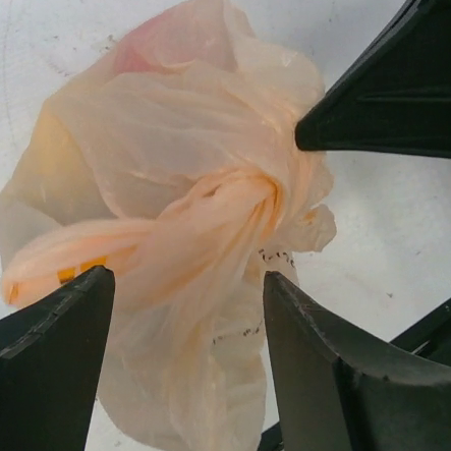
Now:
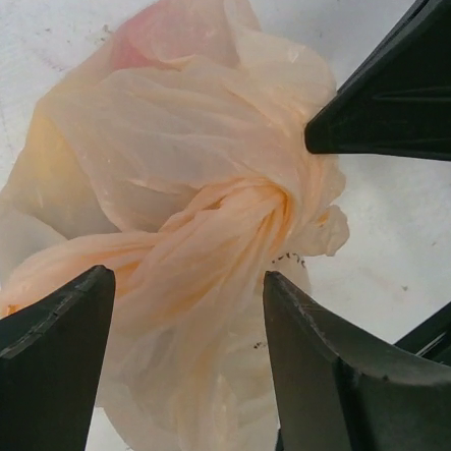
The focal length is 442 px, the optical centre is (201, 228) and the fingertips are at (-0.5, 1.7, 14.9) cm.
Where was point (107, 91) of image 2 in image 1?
[112, 91]
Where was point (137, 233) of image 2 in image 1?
[136, 220]
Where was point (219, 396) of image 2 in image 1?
[209, 374]
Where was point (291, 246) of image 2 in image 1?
[281, 241]
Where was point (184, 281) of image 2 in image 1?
[179, 261]
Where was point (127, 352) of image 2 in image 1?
[124, 327]
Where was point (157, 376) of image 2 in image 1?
[151, 348]
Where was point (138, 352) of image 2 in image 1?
[135, 326]
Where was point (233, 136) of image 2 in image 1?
[229, 131]
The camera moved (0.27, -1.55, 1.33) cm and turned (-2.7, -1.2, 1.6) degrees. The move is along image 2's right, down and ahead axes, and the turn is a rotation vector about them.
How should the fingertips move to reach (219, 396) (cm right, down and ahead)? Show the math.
In image 1: (209, 374)
Lens distortion: small
Corrected for the turn = (209, 374) rotated by (2.7, 1.2, -1.6) degrees = (222, 351)
Parallax in y = 351 − 396 = -45 px
Pixels from centre = 351 − 228 = 123 px
Depth = (focal length × move down − pixels from centre × move ahead) / parallax = (442 × (-1.55) − 123 × 1.33) / (-45) = (-685.1 − 163.59) / (-45) = -848.69 / (-45) = 18.9 cm
Right of the camera = (x − centre x) × depth / focal length = (219 − 201) × 18.9 / 442 = 0.8 cm
Down from the camera = (y − centre y) × depth / focal length = (396 − 228) × 18.9 / 442 = 7.2 cm
Offset = (right, down, depth) − fingertips = (0.8, 7.2, 18.9) − (-0.5, 1.7, 14.9) = (1.3, 5.5, 4.0) cm
If I closed now, would that point be between the fingertips? no
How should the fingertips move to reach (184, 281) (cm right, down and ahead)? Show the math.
In image 1: (179, 261)
Lens distortion: small
Corrected for the turn = (179, 261) rotated by (2.7, 1.2, -1.6) degrees = (189, 241)
Parallax in y = 241 − 281 = -40 px
Pixels from centre = 241 − 228 = 13 px
Depth = (focal length × move down − pixels from centre × move ahead) / parallax = (442 × (-1.55) − 13 × 1.33) / (-40) = (-685.1 − 17.29) / (-40) = -702.39 / (-40) = 17.6 cm
Right of the camera = (x − centre x) × depth / focal length = (184 − 201) × 17.6 / 442 = -0.7 cm
Down from the camera = (y − centre y) × depth / focal length = (281 − 228) × 17.6 / 442 = 2.1 cm
Offset = (right, down, depth) − fingertips = (-0.7, 2.1, 17.6) − (-0.5, 1.7, 14.9) = (-0.2, 0.4, 2.7) cm
If I closed now, would that point be between the fingertips? no
